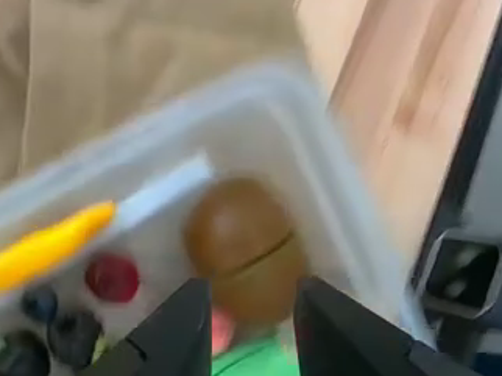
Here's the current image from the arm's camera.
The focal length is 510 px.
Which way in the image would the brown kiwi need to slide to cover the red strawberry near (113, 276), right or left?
left
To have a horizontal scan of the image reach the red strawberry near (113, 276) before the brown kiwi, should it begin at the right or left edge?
left
